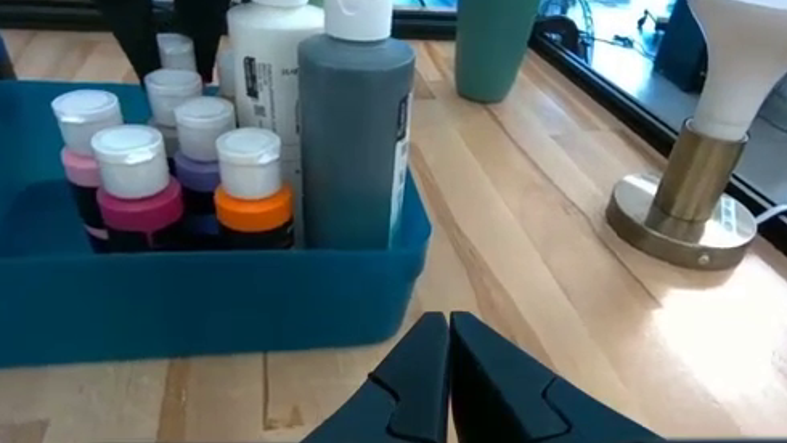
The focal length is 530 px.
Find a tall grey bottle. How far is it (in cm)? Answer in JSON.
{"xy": [355, 63], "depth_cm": 20.4}
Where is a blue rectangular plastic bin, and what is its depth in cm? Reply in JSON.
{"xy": [13, 300], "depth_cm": 20.8}
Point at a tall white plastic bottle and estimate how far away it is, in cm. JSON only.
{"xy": [273, 21], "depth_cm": 23.3}
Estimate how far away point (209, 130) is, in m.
0.236
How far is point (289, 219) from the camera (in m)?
0.236
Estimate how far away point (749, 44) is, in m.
0.277
